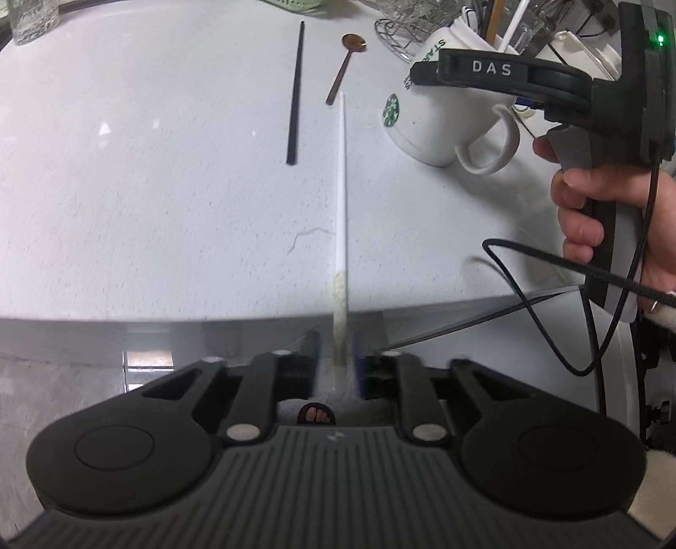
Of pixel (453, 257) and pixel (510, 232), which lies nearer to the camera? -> Pretty sure it's pixel (453, 257).
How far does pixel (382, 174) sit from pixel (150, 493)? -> The distance is about 9.7 inches.
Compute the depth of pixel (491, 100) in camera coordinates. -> That's 7.6 inches.
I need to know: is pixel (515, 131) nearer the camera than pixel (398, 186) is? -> Yes
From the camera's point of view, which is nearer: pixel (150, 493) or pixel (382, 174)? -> Pixel (150, 493).
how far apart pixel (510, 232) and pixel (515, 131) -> Around 4.6 inches, point to point.
